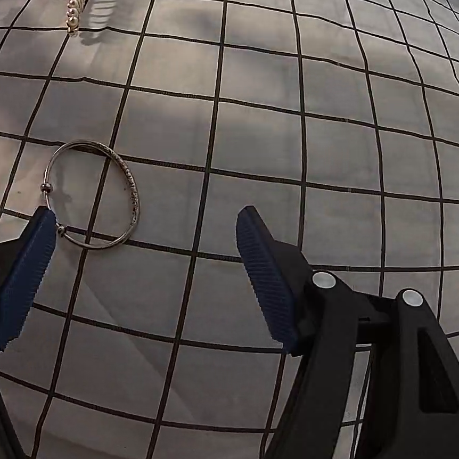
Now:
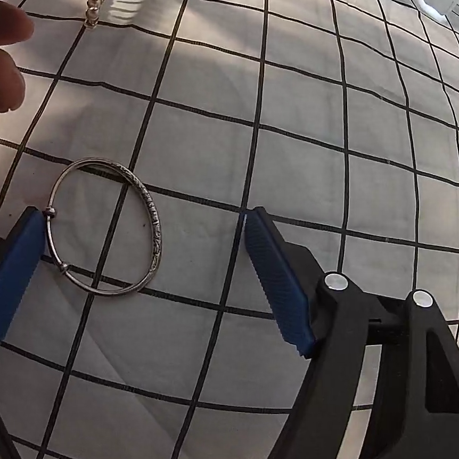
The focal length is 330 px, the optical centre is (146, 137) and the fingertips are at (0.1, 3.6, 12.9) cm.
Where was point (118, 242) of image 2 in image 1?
[104, 204]
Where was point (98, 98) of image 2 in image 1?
[82, 91]
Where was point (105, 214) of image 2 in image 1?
[93, 183]
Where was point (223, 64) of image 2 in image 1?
[187, 51]
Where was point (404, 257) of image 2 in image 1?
[370, 206]
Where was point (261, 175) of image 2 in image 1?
[223, 140]
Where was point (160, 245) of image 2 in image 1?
[138, 203]
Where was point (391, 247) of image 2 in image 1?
[354, 197]
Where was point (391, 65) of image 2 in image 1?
[350, 34]
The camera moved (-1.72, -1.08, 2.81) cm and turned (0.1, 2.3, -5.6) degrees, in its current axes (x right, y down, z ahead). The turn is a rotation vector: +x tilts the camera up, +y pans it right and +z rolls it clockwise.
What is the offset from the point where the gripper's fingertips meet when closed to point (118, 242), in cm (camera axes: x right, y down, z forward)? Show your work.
Match in image 1: (104, 204)
Lens distortion: small
Without the rotation = (104, 204) rotated by (-0.1, -2.3, 5.6) degrees = (84, 200)
Shift in y = 200 - 242 = -42 px
Pixels from centre = 200 - 137 = 63 px
Depth = (focal length * move down - pixels from centre * move ahead) / shift = (330 * (-1.08) - 63 * 2.81) / (-42) = (-356.4 - 177.03) / (-42) = -533.43 / (-42) = 12.7 cm
Right of the camera ≈ -1.1 cm
Down from the camera ≈ 4.2 cm
Offset = (right, down, depth) - fingertips = (-1.1, 4.2, 12.7) - (0.1, 3.6, 12.9) = (-1.2, 0.6, -0.2) cm
Is that point where the fingertips would close? yes
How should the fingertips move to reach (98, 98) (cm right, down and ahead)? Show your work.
Match in image 1: (82, 91)
Lens distortion: small
Without the rotation = (82, 91) rotated by (-0.1, -2.3, 5.6) degrees = (73, 84)
Shift in x = 73 - 98 = -25 px
Pixels from centre = 73 - 146 = -73 px
Depth = (focal length * move right - pixels from centre * move ahead) / shift = (330 * (-1.72) - (-73) * 2.81) / (-25) = (-567.6 - (-205.13)) / (-25) = -362.47 / (-25) = 14.5 cm
Right of the camera = (x - centre x) * depth / focal length = (98 - 146) * 14.5 / 330 = -2.1 cm
Down from the camera = (y - centre y) * depth / focal length = (98 - 137) * 14.5 / 330 = -1.7 cm
Offset = (right, down, depth) - fingertips = (-2.1, -1.7, 14.5) - (0.1, 3.6, 12.9) = (-2.2, -5.3, 1.6) cm
Is that point where the fingertips would close? no
